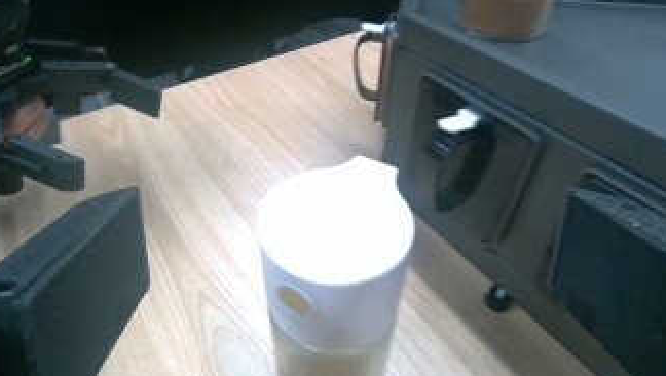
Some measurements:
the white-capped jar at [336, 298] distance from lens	18.0 cm
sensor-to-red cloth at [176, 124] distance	Not in frame
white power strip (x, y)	Not in the image
